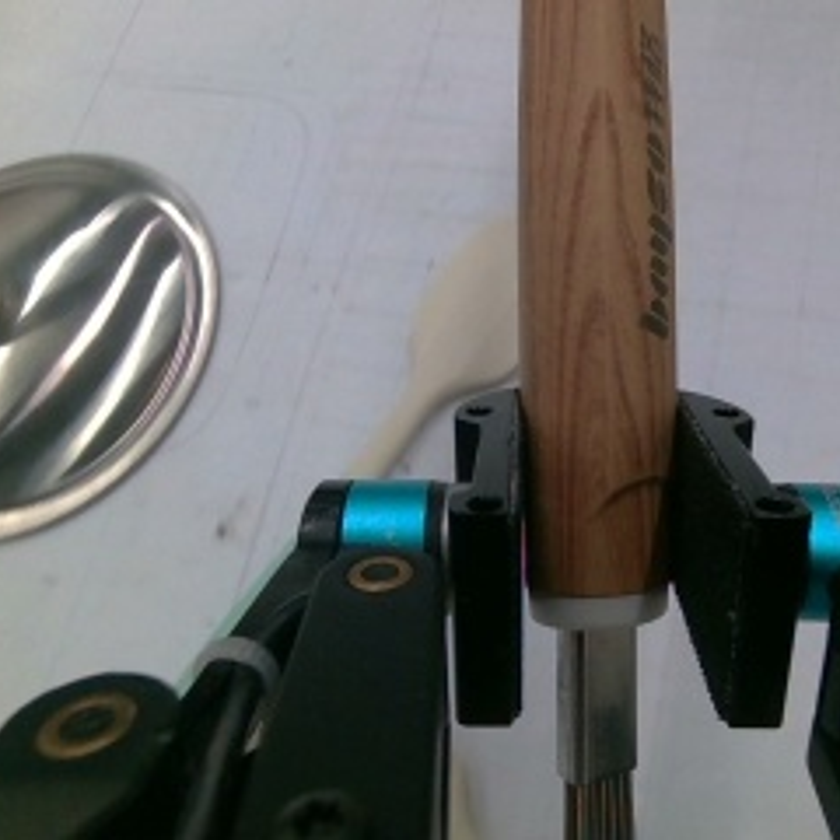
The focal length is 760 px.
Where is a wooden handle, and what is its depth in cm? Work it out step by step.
Pixel: (596, 103)
Opposite edges: (523, 299), (673, 299)
Span in pixels = 673 - 523 = 150 px
True span: about 1.9 cm
Depth = focal length * true span / span in pixels = 760 * 1.9 / 150 = 9.6 cm
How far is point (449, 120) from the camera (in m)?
0.271
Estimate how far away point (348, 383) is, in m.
0.242
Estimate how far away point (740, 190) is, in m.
0.246
